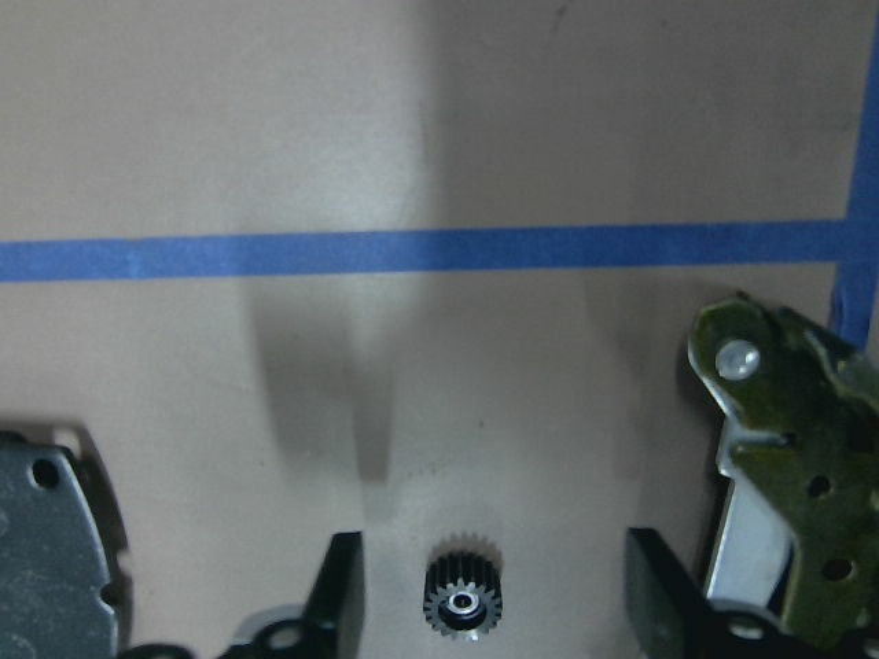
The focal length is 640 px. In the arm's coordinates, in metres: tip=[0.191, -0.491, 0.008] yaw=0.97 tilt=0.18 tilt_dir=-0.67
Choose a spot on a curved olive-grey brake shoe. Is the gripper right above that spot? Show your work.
Curved olive-grey brake shoe: at (791, 468)
Where the gripper would land: (489, 525)
Error right in the picture: about 0.069 m
Error up in the picture: about 0.027 m
Picture right, in the arm's axes = (cos(yaw), sin(yaw)) = (cos(0.97), sin(0.97)) = (0.565, 0.825)
Picture up, in the arm's axes = (-sin(yaw), cos(yaw)) = (-0.825, 0.565)
Move = error right * picture right + error up * picture up = 0.069 * (0.565, 0.825) + 0.027 * (-0.825, 0.565) = (0.017, 0.072) m
New position = tip + move = (0.191, -0.491) + (0.017, 0.072) = (0.208, -0.419) m
Length of the move = sqrt(0.017^2 + 0.072^2) = 0.074 m
Lined up (within 0.02 m)? 0.074 >= 0.02, so no
